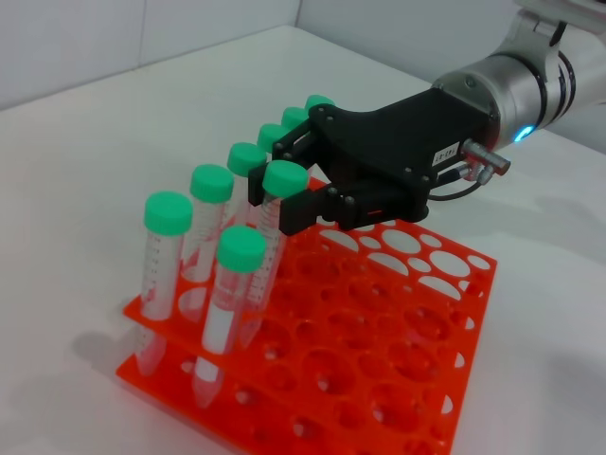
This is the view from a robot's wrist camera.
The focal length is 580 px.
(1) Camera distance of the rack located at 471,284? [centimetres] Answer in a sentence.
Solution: It's about 39.2 cm away.
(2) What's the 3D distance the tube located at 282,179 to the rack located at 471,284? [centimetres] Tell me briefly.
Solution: Somewhere around 18.2 cm.
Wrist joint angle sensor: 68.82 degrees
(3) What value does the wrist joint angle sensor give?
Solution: The wrist joint angle sensor reads 68.82 degrees.
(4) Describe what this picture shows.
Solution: A robot arm with a black gripper reaches over a red rack that has several clear tubes standing along one side of it.
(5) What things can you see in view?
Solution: I can see a robot arm with a black gripper, capped plastic tubes and a red rack on a white surface.
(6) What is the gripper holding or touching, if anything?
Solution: The gripper has its fingers around the top of a clear tube with a green cap.
